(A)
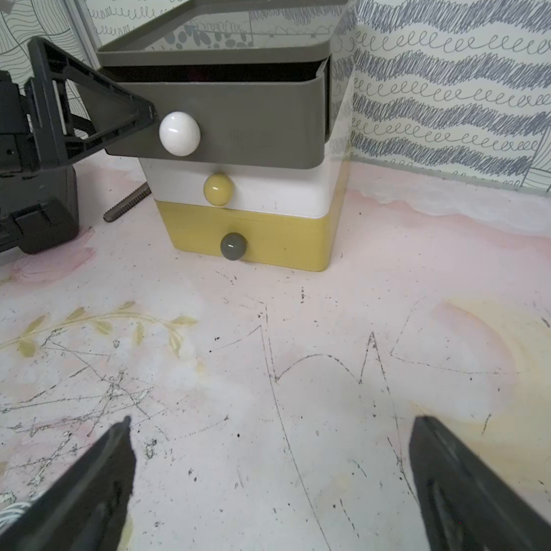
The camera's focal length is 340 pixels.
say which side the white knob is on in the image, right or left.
left
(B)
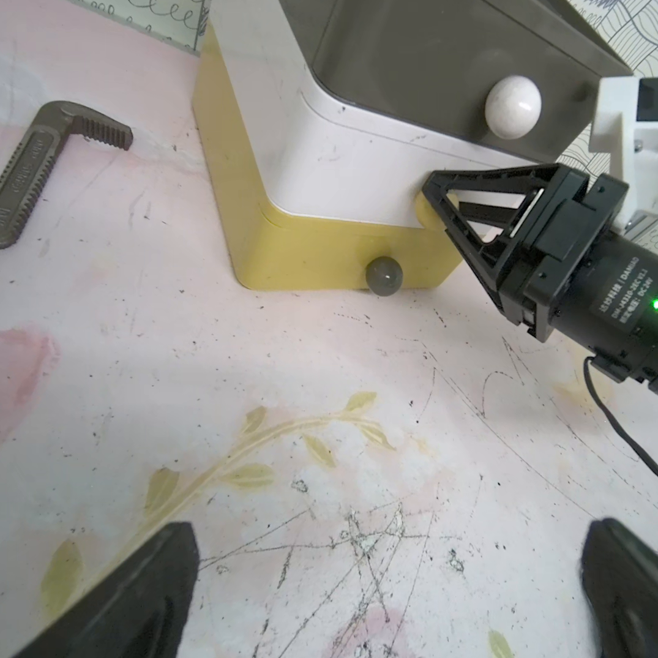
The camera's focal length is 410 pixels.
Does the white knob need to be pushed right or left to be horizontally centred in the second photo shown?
left
